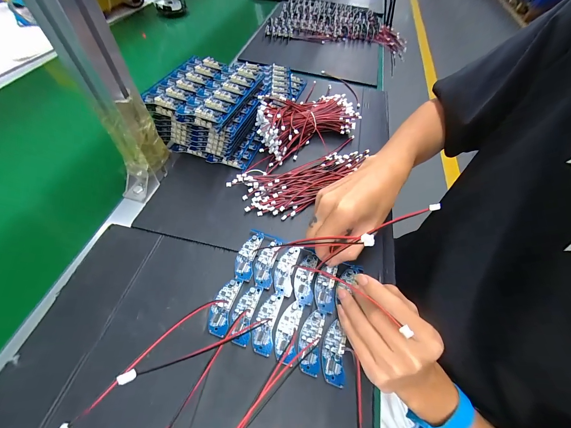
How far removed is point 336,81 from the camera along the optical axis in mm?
606

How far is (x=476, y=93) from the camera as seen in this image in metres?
0.292

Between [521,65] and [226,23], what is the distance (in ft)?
3.507

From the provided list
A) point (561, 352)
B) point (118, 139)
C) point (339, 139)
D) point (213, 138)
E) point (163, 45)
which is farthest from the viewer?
point (163, 45)

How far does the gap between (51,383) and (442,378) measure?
0.392m

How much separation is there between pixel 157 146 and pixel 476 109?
16.65 inches

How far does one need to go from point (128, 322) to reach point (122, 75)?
0.900ft

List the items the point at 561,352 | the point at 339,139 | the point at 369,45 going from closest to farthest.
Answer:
1. the point at 561,352
2. the point at 339,139
3. the point at 369,45

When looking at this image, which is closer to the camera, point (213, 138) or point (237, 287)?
point (237, 287)

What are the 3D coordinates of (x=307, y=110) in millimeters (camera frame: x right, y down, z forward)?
(41, -195, 458)

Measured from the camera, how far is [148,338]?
10.20 inches

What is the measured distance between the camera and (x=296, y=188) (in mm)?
382

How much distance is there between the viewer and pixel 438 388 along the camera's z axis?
250mm

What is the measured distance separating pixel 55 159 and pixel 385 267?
0.728 metres

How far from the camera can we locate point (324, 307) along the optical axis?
0.935 ft

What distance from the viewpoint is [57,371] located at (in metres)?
0.240

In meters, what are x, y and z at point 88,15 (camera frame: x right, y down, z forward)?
(-0.179, -0.180, 0.221)

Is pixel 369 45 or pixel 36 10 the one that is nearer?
pixel 36 10

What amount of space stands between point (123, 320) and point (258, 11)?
113.0 centimetres

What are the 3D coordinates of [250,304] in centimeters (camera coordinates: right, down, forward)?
(-4.0, 10.4, 28.1)

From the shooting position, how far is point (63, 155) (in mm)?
562

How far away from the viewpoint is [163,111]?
358 millimetres
